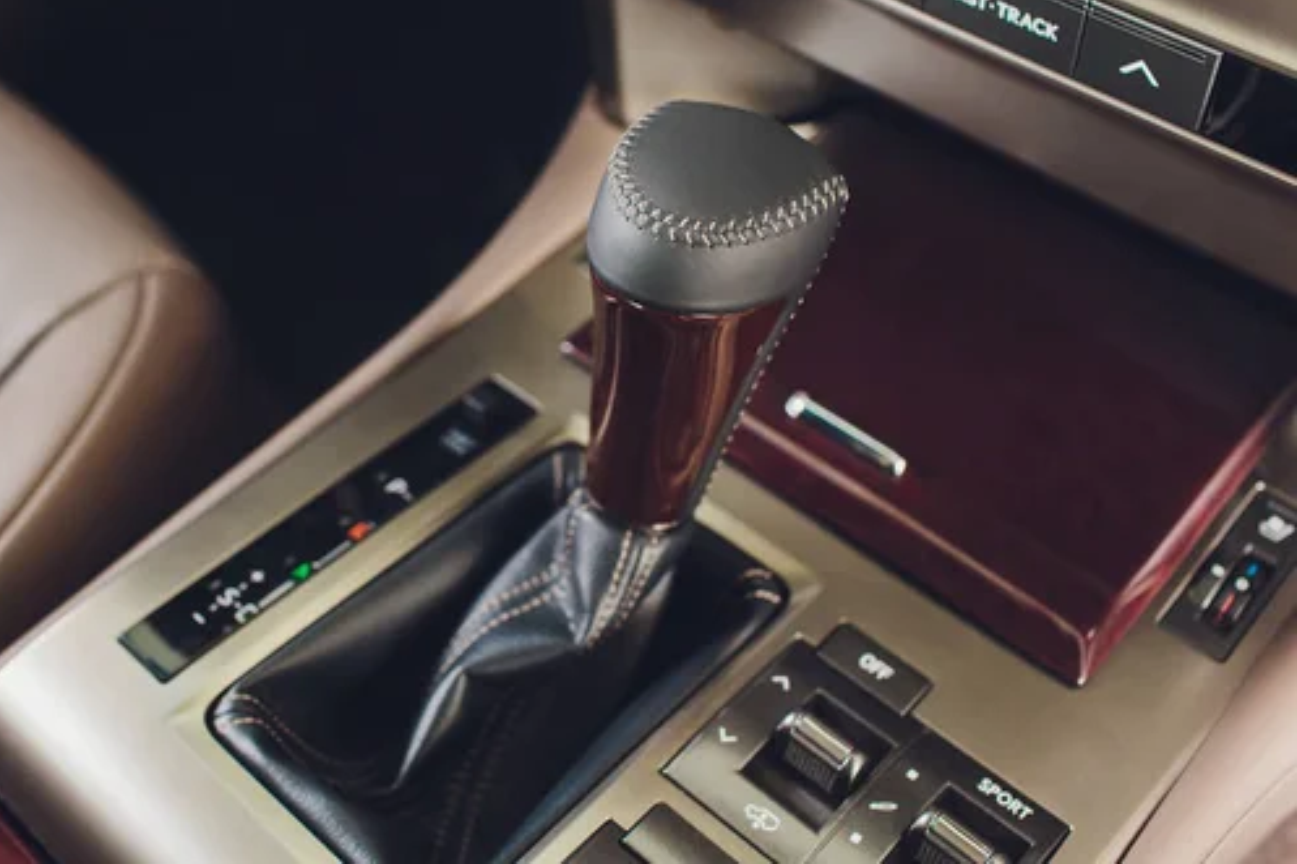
- What's the burl wood panel at pixel x=671, y=405's width in meters?
= 0.035
